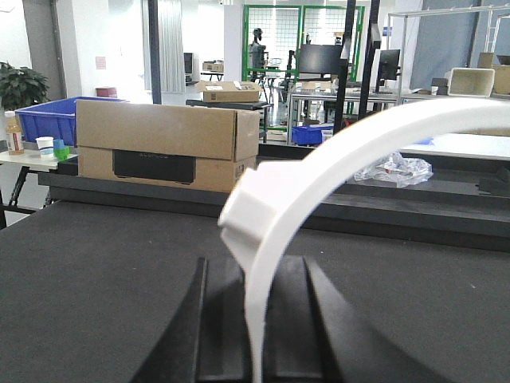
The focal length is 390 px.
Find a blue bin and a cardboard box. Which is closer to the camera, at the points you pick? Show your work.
Blue bin: at (48, 116), depth ≈ 170.4 cm
Cardboard box: at (160, 140), depth ≈ 103.8 cm
Depths: 103.8 < 170.4
Answer: cardboard box
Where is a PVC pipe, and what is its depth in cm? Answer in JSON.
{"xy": [319, 171], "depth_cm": 8.9}
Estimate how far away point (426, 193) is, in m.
1.115
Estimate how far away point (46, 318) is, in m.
0.657
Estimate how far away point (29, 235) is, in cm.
94.0
